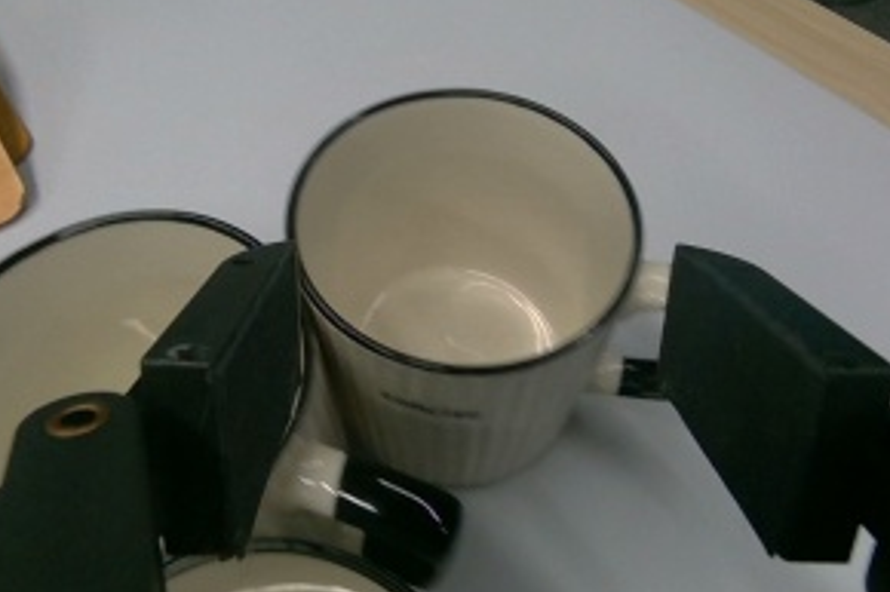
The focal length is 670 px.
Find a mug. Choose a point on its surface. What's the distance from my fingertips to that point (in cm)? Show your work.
Where the fingertips would meet: at (470, 278), depth: about 11.2 cm
Mug: at (464, 228), depth: about 23.1 cm
Forward = object depth - fingertip depth = 23.1 - 11.2 = 11.9 cm
Right of the fingertips: about 0.8 cm
Down from the fingertips: about -1.0 cm
Total distance = sqrt(forward^2 + right^2 + down^2) = sqrt(11.9^2 + 0.8^2 + (-1.0)^2) = 12.0 cm
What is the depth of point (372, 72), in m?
0.333
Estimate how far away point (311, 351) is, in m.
0.147
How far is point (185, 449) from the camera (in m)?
0.069
